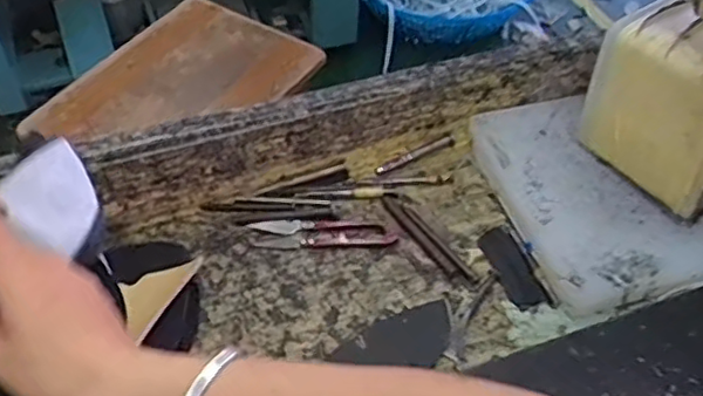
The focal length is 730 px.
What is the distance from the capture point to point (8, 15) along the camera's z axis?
6.723 feet

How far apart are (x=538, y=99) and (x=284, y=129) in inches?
9.78

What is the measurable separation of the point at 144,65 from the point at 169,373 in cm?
81.4

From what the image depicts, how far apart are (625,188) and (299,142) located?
0.879 feet

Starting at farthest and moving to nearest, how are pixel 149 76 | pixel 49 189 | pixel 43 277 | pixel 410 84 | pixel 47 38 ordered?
1. pixel 47 38
2. pixel 149 76
3. pixel 410 84
4. pixel 49 189
5. pixel 43 277

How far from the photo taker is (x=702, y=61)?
0.51m

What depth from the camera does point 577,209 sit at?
58.1cm

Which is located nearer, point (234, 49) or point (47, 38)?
point (234, 49)

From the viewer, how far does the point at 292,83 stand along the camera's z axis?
103.7 centimetres

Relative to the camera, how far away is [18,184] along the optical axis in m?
0.46

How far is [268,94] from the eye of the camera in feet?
3.44

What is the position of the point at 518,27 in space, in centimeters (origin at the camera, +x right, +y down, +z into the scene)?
(48.1, -49.1, 211.0)

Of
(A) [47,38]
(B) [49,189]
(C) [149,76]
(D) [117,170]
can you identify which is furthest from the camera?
(A) [47,38]

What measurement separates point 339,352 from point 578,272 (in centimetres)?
18.4

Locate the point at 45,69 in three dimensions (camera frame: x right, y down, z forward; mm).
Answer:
(-769, -322, 1838)

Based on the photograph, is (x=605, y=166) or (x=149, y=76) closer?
(x=605, y=166)

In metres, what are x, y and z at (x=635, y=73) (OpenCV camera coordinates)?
(0.210, -0.092, 0.541)

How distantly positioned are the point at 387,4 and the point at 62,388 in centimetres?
174.0

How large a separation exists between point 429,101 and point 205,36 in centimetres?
62.8

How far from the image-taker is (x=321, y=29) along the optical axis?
1.88 metres

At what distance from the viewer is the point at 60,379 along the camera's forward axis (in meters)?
0.37

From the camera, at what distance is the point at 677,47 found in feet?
1.70

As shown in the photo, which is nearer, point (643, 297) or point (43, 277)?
point (43, 277)
